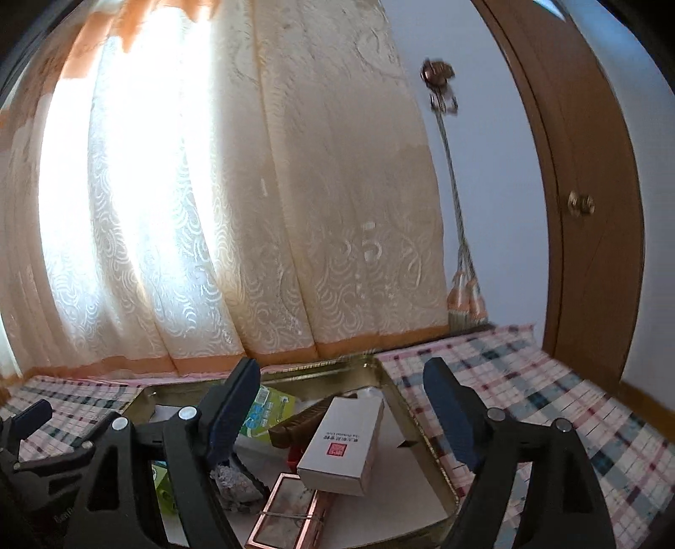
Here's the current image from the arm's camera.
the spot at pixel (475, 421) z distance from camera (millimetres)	66
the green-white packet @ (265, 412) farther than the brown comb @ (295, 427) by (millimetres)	30
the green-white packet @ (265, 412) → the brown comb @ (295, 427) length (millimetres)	44
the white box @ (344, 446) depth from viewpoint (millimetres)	145
